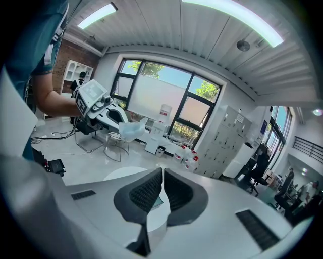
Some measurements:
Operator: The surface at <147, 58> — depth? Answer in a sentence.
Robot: Relative to the camera, the surface at <147, 58> sits at a depth of 2.21 m.
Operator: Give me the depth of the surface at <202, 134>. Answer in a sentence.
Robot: The depth at the surface at <202, 134> is 2.41 m.
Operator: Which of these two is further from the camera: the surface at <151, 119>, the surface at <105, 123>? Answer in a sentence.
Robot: For the surface at <151, 119> versus the surface at <105, 123>, the deeper object is the surface at <151, 119>.
